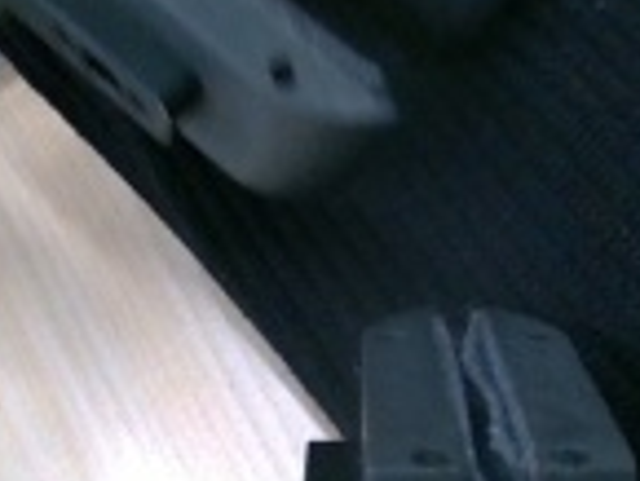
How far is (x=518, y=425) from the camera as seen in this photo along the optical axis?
0.078 meters

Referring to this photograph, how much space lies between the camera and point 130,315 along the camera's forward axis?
163 mm

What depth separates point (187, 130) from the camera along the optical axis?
110mm

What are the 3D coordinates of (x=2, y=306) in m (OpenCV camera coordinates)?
(-0.059, 0.013, 0.180)

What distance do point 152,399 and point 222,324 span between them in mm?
16

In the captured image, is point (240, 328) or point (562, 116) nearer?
point (562, 116)

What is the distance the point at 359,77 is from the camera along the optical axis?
0.101 m

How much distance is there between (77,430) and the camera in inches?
6.18

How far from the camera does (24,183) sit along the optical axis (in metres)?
0.194

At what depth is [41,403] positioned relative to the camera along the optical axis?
0.536ft

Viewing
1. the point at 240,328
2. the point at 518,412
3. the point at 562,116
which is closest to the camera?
the point at 518,412

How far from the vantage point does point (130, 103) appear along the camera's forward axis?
108 millimetres

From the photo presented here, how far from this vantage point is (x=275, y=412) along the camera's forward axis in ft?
0.456

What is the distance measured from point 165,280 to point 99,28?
0.066m

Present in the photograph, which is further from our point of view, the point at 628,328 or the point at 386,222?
the point at 386,222

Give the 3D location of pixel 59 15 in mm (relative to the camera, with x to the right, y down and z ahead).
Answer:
(-27, -23, 103)

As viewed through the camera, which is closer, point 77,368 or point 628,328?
point 628,328

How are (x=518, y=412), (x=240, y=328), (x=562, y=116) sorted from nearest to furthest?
(x=518, y=412)
(x=562, y=116)
(x=240, y=328)

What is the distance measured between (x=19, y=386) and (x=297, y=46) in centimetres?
9.7

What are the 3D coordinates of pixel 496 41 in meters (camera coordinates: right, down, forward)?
(0.024, -0.026, 0.129)

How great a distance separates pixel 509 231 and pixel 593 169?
0.012 meters

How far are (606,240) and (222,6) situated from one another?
4.7cm

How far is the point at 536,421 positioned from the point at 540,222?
0.037m
